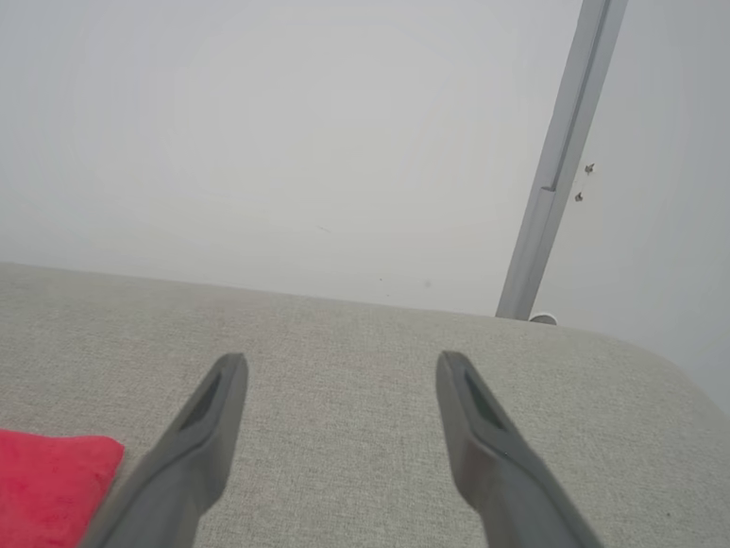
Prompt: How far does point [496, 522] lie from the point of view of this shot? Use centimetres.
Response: 7.4

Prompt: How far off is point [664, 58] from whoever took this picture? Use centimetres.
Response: 61.5

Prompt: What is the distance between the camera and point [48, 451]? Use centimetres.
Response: 22.0

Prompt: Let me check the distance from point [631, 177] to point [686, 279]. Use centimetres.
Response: 18.7

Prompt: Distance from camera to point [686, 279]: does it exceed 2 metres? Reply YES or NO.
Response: NO

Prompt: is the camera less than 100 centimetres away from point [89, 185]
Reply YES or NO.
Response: YES

